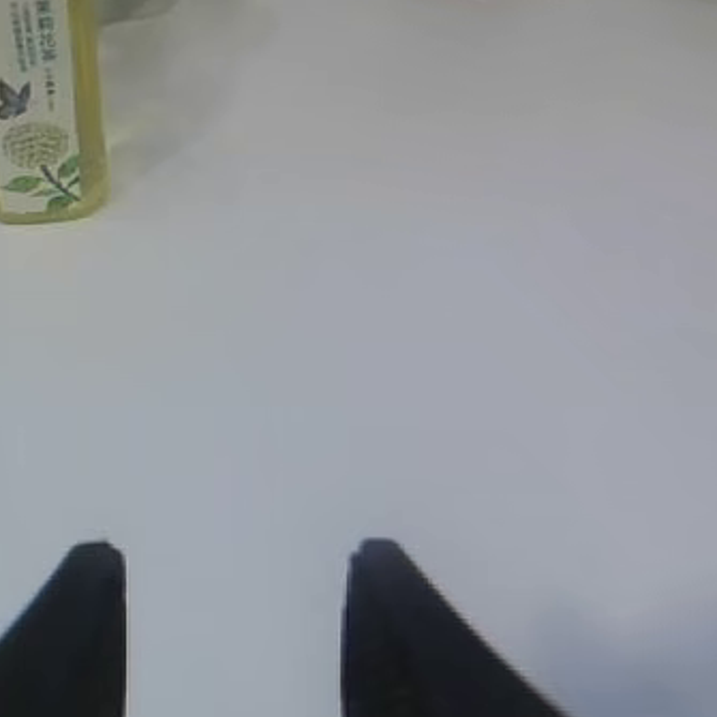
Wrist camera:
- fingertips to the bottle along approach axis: 33.2 cm
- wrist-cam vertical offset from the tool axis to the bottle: up: 2.3 cm
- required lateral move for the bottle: left
